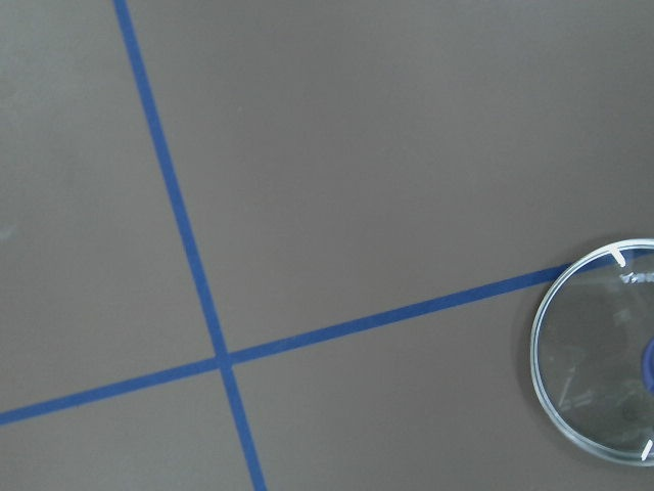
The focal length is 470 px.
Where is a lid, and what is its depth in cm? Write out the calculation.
Pixel: (594, 324)
Edges: (592, 253), (592, 452)
Span in pixels = 452 - 253 = 199 px
True span ~ 15.3 cm
Depth = focal length * true span / span in pixels = 470 * 15.3 / 199 = 36.1 cm
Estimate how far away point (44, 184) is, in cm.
37.2
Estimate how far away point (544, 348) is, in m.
0.367
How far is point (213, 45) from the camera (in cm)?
36.4
